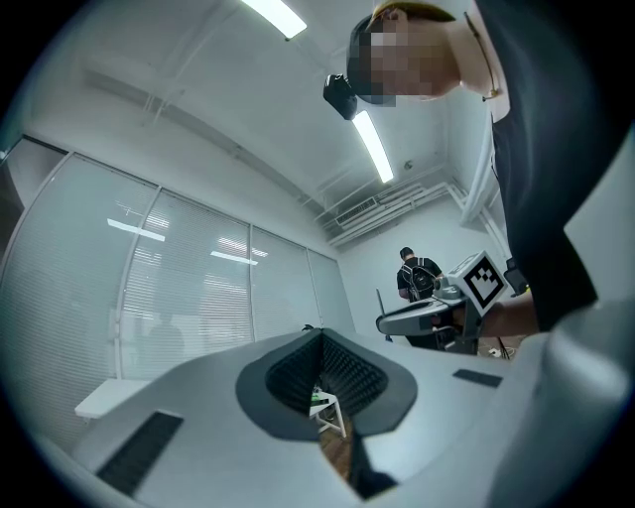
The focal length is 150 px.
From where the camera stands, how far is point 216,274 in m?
1.173

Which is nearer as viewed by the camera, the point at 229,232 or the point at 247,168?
the point at 229,232

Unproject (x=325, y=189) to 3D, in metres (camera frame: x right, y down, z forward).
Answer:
(0.154, -1.207, 2.667)

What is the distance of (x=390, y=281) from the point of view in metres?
2.613

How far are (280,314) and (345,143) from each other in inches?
99.09

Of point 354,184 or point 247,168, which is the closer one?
point 247,168

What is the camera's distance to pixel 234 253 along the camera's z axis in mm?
1407

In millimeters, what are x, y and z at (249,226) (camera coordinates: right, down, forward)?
(-819, -322, 1694)

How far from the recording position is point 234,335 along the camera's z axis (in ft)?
3.507

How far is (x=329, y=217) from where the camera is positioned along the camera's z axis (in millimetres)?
3423

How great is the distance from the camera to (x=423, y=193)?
7.567 ft

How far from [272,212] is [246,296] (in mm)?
1298

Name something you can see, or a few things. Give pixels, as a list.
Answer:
- white stool (325, 405)

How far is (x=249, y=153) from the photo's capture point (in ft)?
6.334

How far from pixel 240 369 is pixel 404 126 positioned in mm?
2733

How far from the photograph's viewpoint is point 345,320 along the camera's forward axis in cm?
249.5

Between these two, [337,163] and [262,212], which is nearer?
[262,212]

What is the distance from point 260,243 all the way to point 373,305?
223.9cm
